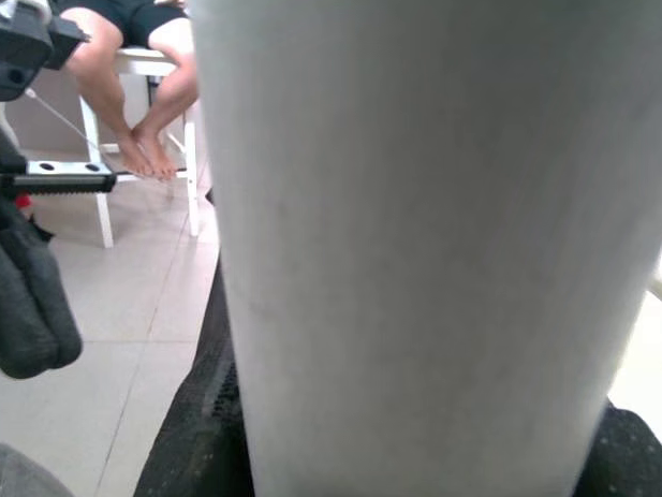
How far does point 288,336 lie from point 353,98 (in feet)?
0.10

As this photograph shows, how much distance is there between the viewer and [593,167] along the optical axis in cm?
4.1

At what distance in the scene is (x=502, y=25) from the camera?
3.5cm

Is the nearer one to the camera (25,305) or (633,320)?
(633,320)

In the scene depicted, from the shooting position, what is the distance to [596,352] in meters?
0.05

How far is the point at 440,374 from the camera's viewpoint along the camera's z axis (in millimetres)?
50

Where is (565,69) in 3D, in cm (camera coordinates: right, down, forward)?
(2.0, -1.5, 3.7)

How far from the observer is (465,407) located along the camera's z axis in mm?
53

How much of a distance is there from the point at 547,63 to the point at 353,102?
17mm

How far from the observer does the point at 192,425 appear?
0.195ft

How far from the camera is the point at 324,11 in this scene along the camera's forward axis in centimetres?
3.7

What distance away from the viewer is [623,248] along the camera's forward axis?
4.6 cm

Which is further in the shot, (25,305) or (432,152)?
(25,305)

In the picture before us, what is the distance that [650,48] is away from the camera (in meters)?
0.04

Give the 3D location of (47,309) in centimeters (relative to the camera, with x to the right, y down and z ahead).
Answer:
(-11.4, 2.5, 17.5)

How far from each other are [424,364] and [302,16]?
0.04m

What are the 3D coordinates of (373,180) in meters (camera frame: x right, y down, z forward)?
(0.004, -0.006, 0.041)

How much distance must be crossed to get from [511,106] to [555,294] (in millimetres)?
21

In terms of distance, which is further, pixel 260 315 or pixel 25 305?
pixel 25 305

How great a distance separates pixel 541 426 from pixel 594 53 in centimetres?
4.4
